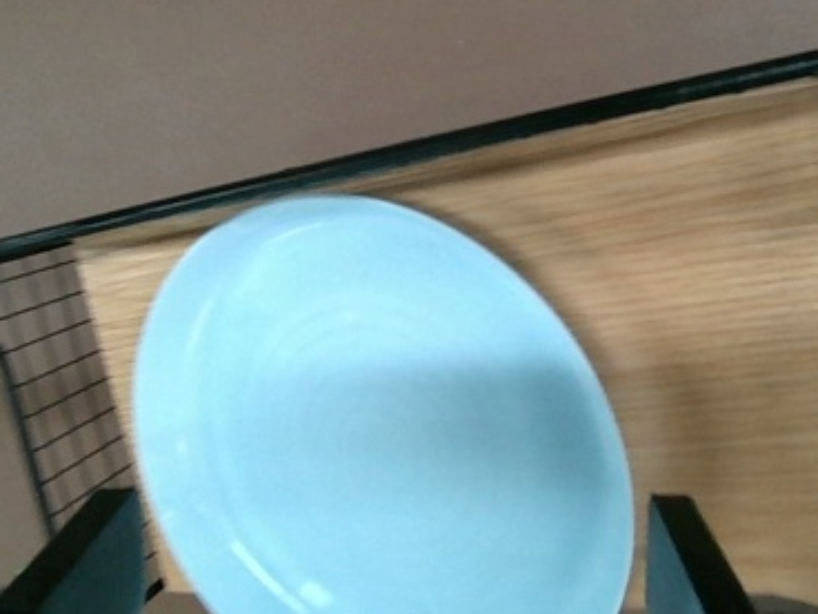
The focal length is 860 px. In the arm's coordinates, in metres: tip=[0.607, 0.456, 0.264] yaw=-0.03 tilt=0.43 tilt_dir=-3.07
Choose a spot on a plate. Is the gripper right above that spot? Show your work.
Plate: pixel (383, 466)
Where the gripper would land: (550, 367)
Gap right in the picture ≈ -0.056 m
Gap up in the picture ≈ -0.042 m
Picture right, in the arm's axes = (cos(yaw), sin(yaw)) = (cos(-0.03), sin(-0.03)) = (1.000, -0.030)
Picture up, in the arm's axes = (-sin(yaw), cos(yaw)) = (0.030, 1.000)
Move = gap right × picture right + gap up × picture up = -0.056 × (1.000, -0.030) + (-0.042) × (0.030, 1.000) = (-0.057, -0.040) m
Target = tip + move = (0.607, 0.456) + (-0.057, -0.040) = (0.550, 0.416) m
Length of the move = √((-0.057)² + (-0.040)²) = 0.070 m
Lined up (within 0.02 m)? 0.070 ≥ 0.02, so no
